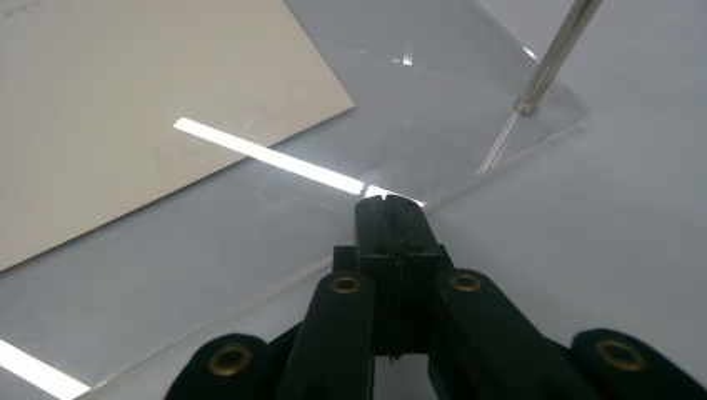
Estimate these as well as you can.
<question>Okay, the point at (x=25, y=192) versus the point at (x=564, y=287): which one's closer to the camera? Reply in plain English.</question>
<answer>Should be the point at (x=564, y=287).</answer>
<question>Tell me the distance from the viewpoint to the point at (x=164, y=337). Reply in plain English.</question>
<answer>I'd estimate 0.131 metres.</answer>
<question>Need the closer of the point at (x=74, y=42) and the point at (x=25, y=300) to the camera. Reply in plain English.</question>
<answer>It's the point at (x=25, y=300).</answer>
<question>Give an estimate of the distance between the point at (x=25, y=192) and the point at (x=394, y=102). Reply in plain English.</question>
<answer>Roughly 0.160 metres in a straight line.</answer>
